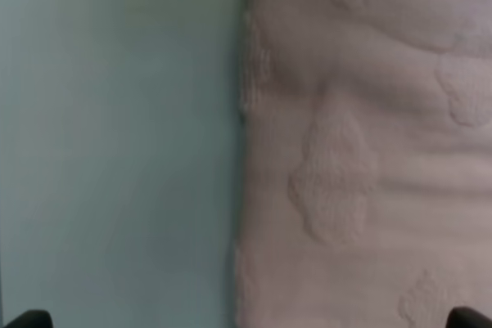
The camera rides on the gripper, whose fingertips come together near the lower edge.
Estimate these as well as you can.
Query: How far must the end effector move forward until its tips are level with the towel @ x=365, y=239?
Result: 72mm.
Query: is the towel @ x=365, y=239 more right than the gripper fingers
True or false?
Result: True.
